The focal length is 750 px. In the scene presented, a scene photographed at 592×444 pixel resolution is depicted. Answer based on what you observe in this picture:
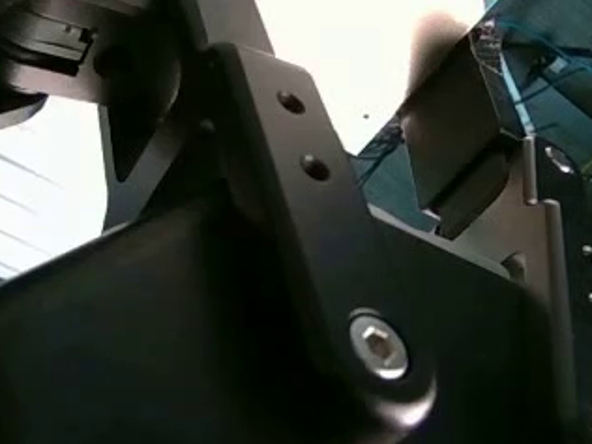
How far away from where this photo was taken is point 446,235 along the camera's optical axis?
0.144 metres

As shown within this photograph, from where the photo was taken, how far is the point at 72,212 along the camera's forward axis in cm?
58.4

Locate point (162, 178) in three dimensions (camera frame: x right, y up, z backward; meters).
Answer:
(-0.019, 0.006, -0.108)

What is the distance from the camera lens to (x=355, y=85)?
0.161m

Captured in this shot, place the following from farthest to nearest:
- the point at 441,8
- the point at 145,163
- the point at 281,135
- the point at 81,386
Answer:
1. the point at 441,8
2. the point at 145,163
3. the point at 281,135
4. the point at 81,386

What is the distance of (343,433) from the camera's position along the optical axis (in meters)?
0.068

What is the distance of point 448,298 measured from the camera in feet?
0.308

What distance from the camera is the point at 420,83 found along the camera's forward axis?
0.166m

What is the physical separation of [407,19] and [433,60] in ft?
0.047

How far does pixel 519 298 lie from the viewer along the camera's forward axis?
0.101 m

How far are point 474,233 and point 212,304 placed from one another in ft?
0.211

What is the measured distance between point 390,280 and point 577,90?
1414mm

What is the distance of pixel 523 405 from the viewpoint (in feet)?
0.284

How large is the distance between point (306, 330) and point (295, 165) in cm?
2.2

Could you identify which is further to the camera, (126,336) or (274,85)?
(274,85)

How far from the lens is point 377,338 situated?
2.89 inches

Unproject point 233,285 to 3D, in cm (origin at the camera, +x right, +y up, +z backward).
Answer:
(-0.7, -0.7, -7.8)

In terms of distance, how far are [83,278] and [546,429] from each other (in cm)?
5.1

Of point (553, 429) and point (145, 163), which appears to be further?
point (145, 163)

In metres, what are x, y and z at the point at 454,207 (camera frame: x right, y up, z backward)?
(0.031, 0.003, -0.147)

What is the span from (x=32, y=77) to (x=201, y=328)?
0.057 m

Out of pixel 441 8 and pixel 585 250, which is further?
pixel 441 8

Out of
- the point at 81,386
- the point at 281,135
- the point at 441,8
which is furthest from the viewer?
the point at 441,8
